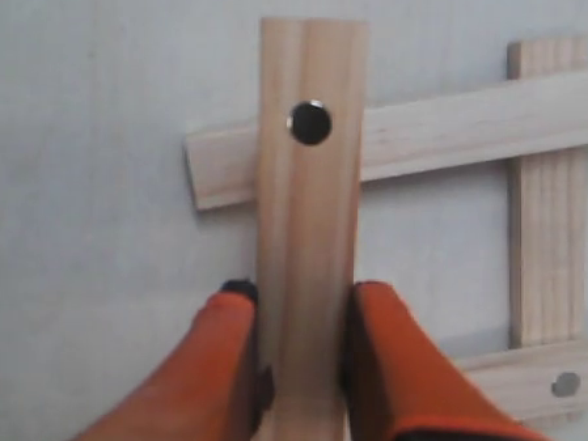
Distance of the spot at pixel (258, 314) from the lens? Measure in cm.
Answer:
about 10.7 cm
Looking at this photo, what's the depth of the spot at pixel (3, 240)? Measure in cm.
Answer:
about 15.2 cm
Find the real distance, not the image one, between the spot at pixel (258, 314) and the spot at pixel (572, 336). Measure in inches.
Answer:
about 4.4 in
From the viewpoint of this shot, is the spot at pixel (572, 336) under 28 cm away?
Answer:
yes
